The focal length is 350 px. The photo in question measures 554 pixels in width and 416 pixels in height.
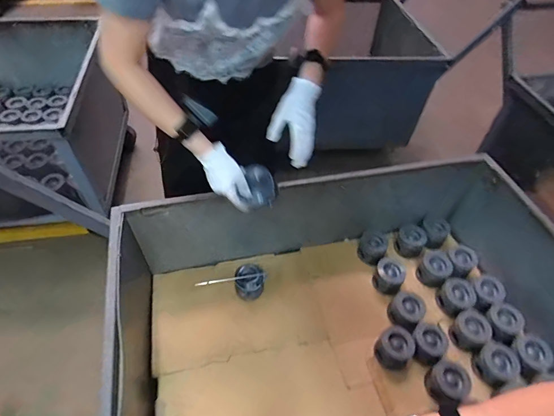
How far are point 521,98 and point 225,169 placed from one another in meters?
1.274

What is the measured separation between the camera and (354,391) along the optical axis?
899 millimetres

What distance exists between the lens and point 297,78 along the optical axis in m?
0.787

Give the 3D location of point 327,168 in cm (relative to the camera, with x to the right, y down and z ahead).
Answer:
(28.0, -22.0, 196.3)

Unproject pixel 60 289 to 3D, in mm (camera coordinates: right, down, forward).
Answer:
(-888, 332, 1436)

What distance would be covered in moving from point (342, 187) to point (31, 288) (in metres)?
1.311

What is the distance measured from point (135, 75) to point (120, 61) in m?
0.031

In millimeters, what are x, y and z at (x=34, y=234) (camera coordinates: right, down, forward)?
(-1071, 116, 1545)

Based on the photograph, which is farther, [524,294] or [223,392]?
[524,294]

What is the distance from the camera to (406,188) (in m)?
1.131

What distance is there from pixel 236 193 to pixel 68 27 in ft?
4.275

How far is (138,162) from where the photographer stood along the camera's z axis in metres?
1.860

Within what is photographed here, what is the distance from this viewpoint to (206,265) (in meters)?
1.101

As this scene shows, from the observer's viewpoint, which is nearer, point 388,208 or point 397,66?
point 388,208

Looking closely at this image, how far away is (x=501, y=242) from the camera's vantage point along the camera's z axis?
1055 millimetres

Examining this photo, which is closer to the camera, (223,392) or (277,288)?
(223,392)

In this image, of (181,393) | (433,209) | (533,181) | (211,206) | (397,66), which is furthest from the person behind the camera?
(533,181)

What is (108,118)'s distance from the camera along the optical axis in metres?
1.554

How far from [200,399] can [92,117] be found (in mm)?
1251

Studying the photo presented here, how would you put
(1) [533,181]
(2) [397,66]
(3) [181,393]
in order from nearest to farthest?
(3) [181,393] < (2) [397,66] < (1) [533,181]

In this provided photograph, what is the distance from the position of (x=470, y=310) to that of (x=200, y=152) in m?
0.854

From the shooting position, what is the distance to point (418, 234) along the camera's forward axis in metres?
1.161

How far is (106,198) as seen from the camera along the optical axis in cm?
166.8
